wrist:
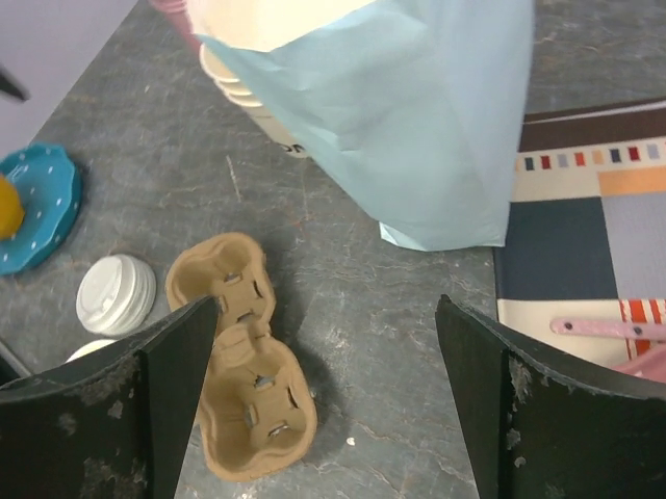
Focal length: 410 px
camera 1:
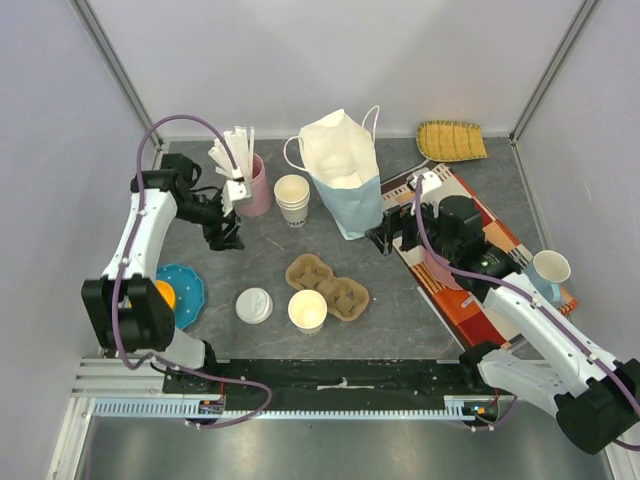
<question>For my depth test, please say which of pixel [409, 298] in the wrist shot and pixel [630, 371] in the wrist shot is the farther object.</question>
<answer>Pixel [409, 298] in the wrist shot</answer>
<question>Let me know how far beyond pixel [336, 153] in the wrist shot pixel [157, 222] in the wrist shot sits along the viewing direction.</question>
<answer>10.5 in</answer>
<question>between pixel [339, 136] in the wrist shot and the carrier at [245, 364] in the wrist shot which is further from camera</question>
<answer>The carrier at [245, 364] in the wrist shot</answer>
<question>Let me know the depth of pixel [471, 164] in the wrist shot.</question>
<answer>8.7 in</answer>
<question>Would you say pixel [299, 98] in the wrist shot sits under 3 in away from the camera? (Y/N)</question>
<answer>N</answer>
